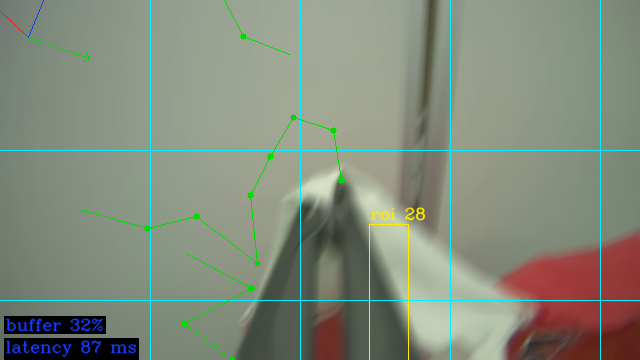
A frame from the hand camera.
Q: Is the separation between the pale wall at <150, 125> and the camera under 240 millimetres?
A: No
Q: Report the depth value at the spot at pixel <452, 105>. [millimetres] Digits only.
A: 405
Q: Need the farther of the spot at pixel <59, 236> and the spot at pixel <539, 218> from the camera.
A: spot at pixel <539, 218>
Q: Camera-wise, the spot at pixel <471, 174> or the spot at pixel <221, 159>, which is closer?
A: spot at pixel <221, 159>
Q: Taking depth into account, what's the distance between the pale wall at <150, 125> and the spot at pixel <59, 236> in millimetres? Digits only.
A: 251
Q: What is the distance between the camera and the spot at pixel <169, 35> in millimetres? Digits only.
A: 325
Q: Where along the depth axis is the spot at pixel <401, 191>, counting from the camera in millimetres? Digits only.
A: 431
